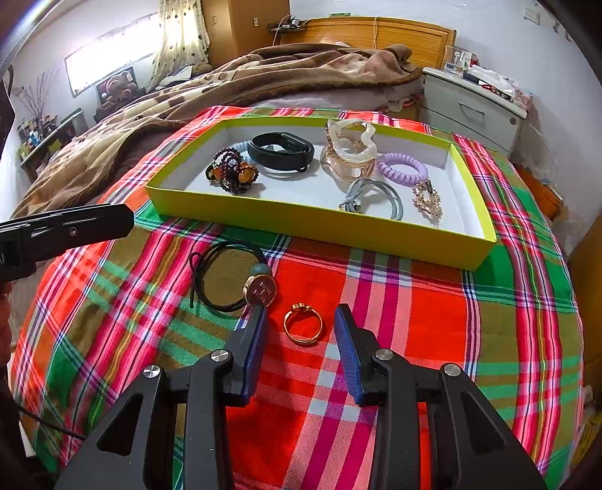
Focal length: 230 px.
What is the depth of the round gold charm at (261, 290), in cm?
13.2
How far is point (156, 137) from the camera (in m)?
0.40
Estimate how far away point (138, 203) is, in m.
0.21
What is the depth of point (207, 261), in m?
0.15
